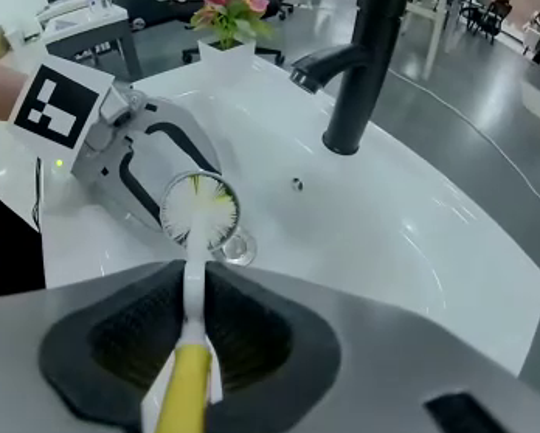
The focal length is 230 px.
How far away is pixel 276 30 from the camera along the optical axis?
1806 millimetres

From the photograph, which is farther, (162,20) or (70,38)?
(162,20)

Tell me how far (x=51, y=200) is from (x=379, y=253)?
34.9cm

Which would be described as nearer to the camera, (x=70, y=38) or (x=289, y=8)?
(x=70, y=38)

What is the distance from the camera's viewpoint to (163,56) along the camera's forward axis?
1.367m

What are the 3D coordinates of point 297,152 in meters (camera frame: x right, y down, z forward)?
(0.035, -0.076, 0.285)

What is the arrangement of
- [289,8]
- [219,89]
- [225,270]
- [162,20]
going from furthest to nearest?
[289,8] > [162,20] > [219,89] > [225,270]

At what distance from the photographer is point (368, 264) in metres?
0.240

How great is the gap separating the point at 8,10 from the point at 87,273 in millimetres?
4393

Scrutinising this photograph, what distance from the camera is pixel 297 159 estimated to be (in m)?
0.284

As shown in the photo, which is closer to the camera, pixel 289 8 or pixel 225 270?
pixel 225 270

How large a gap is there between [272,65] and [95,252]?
1.262 feet

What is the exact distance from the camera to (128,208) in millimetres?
199

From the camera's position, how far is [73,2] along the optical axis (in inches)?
36.55

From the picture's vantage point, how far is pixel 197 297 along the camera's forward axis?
4.17 inches

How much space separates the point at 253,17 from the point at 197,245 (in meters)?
0.308

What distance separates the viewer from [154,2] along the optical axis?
5.047 ft

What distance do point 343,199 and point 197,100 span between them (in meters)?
0.253

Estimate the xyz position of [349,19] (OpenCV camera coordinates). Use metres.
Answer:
(1.054, -2.073, 2.076)

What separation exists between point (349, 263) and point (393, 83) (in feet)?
5.549

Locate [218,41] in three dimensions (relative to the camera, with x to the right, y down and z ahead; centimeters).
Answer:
(-6.4, -25.5, 27.4)

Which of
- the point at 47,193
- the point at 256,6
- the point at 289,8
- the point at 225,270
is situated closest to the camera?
the point at 225,270

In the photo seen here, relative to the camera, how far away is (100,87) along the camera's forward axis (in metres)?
0.126
